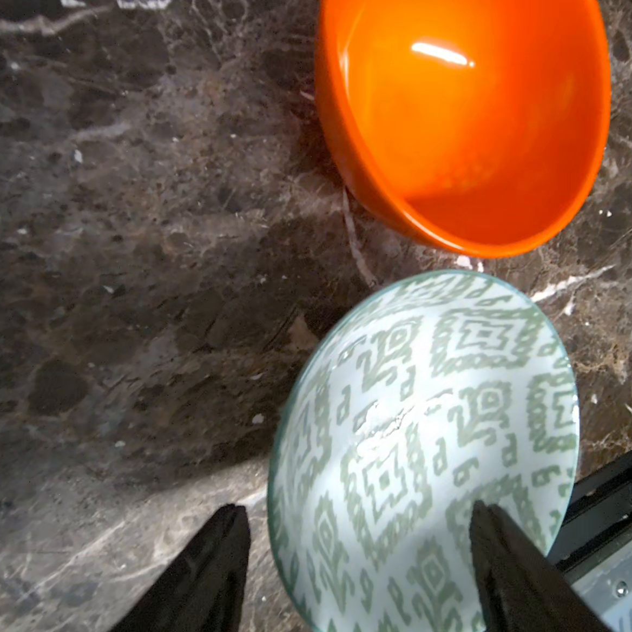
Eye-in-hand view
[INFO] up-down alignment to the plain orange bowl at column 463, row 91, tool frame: up: 0.098 metres
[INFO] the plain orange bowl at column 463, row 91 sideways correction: right: 0.046 metres
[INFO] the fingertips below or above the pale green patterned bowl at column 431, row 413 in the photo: below
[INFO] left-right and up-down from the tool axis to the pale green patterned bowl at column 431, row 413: right: 0.033 metres, down: 0.024 metres
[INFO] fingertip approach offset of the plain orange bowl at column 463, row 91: 0.121 metres
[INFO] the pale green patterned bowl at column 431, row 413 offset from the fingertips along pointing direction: 0.067 metres
